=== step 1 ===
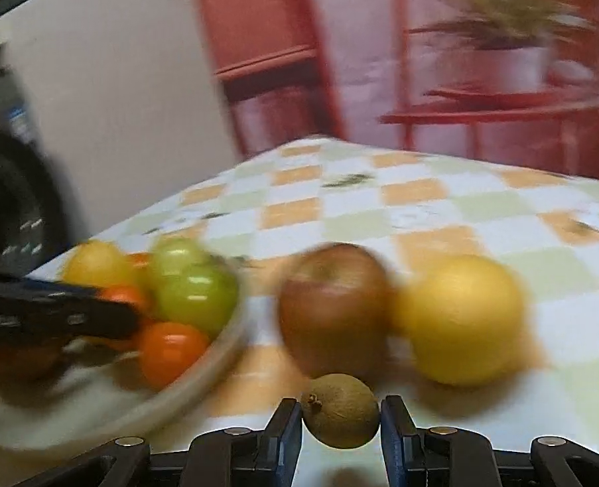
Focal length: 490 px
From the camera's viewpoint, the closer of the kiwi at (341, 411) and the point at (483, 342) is the kiwi at (341, 411).
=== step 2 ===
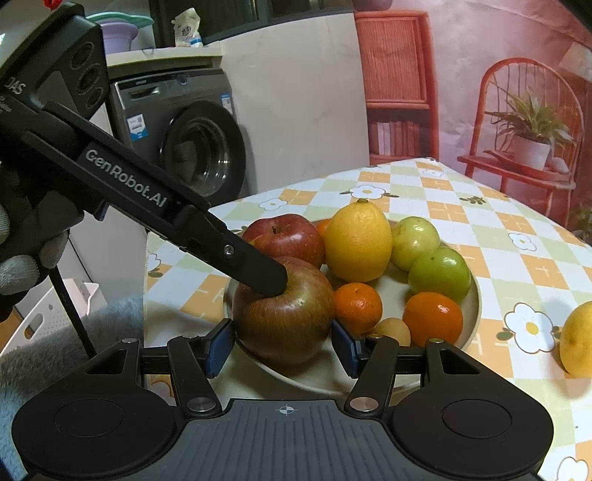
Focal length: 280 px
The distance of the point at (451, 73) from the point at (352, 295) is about 75 cm.
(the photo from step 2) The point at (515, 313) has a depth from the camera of 17 cm.
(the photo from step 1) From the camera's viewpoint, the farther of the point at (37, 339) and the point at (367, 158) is the point at (367, 158).
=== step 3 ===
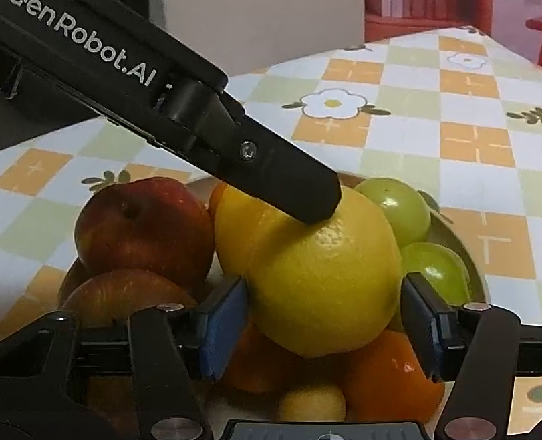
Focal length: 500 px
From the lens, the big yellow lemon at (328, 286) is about 15 cm away.
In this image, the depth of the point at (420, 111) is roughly 39 cm.
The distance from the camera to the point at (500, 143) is 34 cm.
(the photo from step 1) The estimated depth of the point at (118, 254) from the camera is 30 cm.
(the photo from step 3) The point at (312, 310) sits 15 cm from the camera.
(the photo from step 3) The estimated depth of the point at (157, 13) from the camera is 123 cm.
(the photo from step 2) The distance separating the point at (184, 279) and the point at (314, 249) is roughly 15 cm.
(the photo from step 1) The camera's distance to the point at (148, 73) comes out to 117 cm.
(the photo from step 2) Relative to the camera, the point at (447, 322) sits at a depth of 14 cm.
